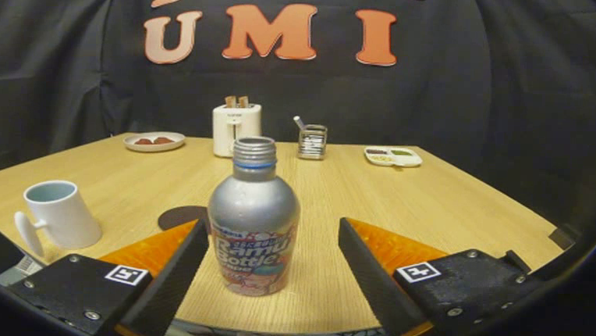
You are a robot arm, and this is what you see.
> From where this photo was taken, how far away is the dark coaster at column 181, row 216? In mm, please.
329 millimetres
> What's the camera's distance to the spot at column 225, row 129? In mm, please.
658 millimetres
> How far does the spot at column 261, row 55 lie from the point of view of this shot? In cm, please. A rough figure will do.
81 centimetres
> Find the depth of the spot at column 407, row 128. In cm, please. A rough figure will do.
88 centimetres
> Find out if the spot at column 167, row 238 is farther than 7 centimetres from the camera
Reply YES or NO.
YES
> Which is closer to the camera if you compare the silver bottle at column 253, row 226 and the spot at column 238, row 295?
the silver bottle at column 253, row 226
